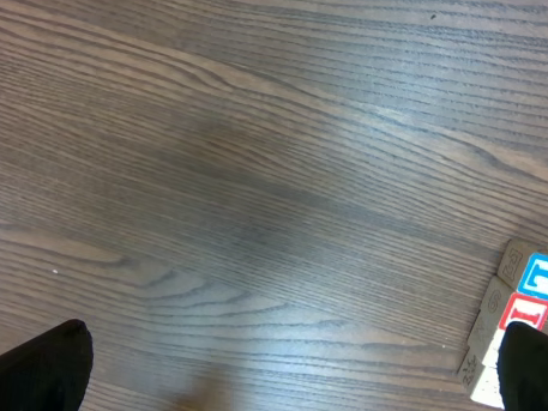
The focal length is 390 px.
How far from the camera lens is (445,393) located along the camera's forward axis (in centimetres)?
31.8

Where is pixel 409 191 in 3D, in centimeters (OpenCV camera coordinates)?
(9.9, -1.1, 28.1)

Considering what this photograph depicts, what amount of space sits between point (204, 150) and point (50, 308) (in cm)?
18.9

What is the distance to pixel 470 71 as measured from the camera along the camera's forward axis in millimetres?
259

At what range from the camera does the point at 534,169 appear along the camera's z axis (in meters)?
0.270

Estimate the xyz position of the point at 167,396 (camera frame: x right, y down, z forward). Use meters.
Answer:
(-0.092, 0.165, 0.340)

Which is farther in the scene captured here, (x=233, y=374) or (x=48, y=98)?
(x=233, y=374)

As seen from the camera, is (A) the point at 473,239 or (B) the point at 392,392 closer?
(A) the point at 473,239

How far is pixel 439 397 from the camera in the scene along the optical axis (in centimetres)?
31.9

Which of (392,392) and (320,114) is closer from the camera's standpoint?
(320,114)

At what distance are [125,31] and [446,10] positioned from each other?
0.219m

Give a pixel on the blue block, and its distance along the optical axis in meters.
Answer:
[543, 277], 0.256 meters

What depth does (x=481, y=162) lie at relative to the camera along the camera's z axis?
27.2cm

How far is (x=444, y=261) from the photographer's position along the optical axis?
29.2cm

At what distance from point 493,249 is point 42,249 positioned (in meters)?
0.352

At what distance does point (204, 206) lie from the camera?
29.8cm

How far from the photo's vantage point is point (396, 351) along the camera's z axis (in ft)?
1.025

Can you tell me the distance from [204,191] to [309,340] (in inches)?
5.81
